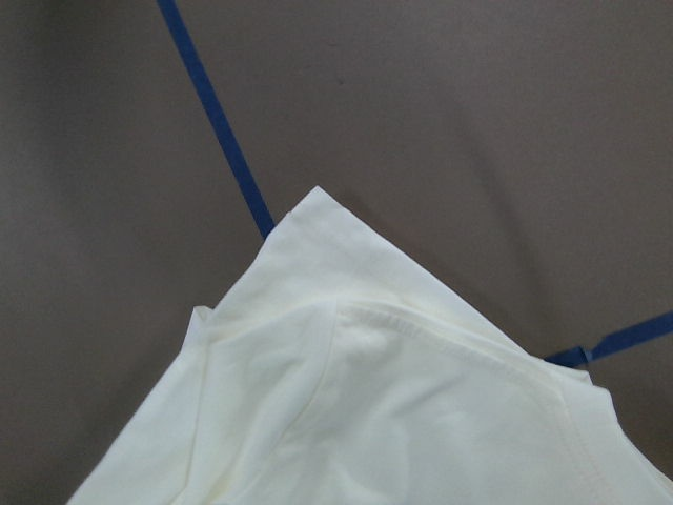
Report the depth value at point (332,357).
267 millimetres

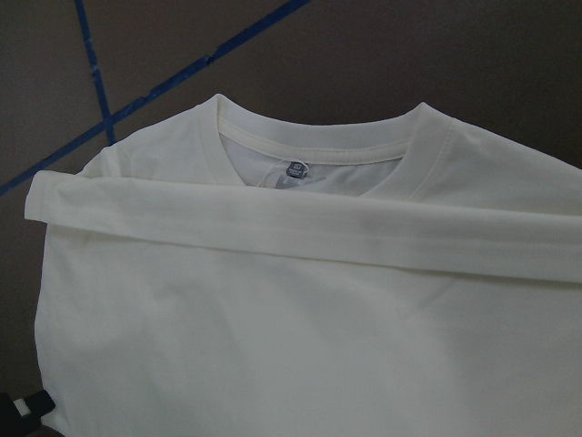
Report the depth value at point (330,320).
252 millimetres

